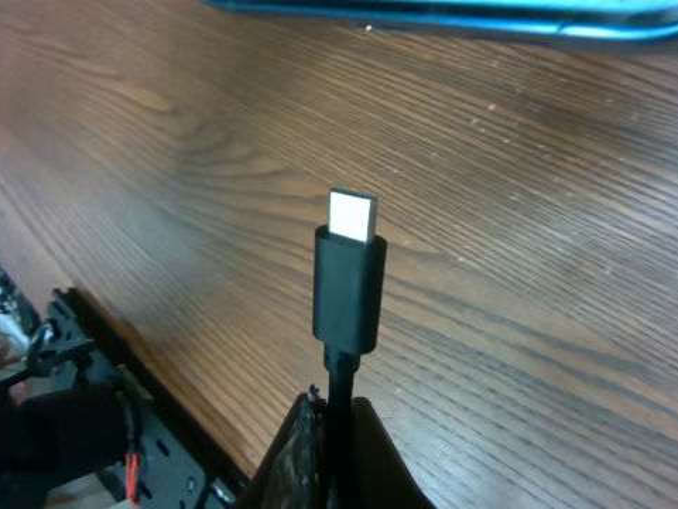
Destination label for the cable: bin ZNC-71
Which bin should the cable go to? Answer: Bin ZNC-71
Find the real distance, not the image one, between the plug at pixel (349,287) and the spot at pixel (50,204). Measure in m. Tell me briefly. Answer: Estimated: 0.501 m.
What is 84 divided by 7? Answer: It is 12
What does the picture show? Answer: A gripper holds a black cable with a metal-tipped connector above a wood-grain surface, with part of a shiny blue object at the top.
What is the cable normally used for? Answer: It is used to charge devices or transfer data between them.
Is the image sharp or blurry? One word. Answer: Blurry
